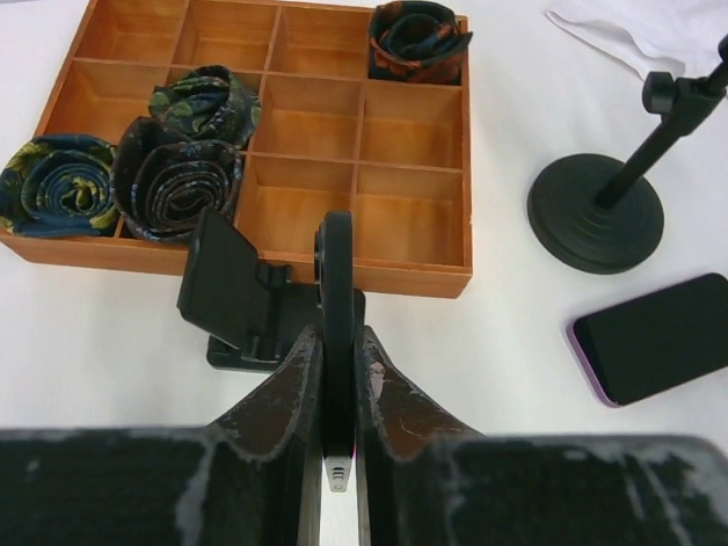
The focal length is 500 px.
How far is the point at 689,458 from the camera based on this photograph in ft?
0.115

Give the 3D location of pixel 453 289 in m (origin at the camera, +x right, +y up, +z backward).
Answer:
(0.067, -0.012, -0.381)

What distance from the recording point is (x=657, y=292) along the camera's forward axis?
40.3cm

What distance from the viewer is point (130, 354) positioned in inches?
14.45

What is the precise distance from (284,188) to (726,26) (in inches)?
18.92

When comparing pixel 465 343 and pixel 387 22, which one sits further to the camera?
pixel 387 22

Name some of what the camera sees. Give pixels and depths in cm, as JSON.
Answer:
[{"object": "low stand", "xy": [223, 279], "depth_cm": 29.0}, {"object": "tall stand", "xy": [594, 209], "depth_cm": 41.8}, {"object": "purple-edged phone", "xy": [671, 336], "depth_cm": 38.9}]

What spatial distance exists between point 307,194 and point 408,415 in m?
0.359

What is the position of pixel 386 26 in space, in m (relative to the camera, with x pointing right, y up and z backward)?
(0.019, 0.211, -0.428)

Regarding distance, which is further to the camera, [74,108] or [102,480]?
[74,108]

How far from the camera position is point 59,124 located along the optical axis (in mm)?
405

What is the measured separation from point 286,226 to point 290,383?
325mm

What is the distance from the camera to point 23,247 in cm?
36.2

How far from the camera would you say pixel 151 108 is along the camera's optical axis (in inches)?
15.05

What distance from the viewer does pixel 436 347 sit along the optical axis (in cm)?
38.3

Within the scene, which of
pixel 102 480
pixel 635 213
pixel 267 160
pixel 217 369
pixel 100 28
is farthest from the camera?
pixel 100 28

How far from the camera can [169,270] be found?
0.385 m

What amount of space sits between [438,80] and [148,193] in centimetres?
25.1
